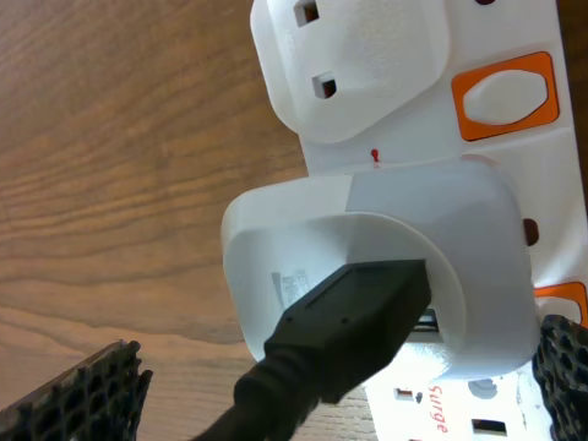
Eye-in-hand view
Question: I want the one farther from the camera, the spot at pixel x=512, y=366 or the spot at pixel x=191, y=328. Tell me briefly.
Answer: The more distant is the spot at pixel x=191, y=328.

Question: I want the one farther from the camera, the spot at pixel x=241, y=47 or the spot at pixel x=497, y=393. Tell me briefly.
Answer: The more distant is the spot at pixel x=241, y=47.

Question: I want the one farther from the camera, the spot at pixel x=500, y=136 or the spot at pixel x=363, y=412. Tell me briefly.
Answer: The more distant is the spot at pixel x=363, y=412.

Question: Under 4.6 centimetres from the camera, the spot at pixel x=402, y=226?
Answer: No.

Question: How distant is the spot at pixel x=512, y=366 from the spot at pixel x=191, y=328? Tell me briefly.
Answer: Roughly 15.5 centimetres in a straight line.

